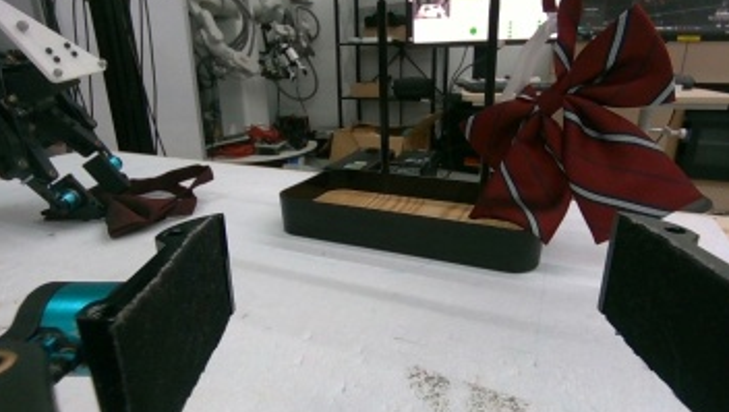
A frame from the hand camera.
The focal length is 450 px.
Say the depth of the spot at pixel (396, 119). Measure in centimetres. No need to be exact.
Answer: about 327 centimetres
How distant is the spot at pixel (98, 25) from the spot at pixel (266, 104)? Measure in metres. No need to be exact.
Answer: about 2.01 metres
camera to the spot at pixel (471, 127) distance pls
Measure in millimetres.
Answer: about 324 millimetres
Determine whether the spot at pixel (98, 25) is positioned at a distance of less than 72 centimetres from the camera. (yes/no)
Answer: no
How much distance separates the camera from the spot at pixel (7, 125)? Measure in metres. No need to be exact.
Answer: about 0.34 metres
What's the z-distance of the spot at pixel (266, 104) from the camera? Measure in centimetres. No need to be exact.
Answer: about 328 centimetres
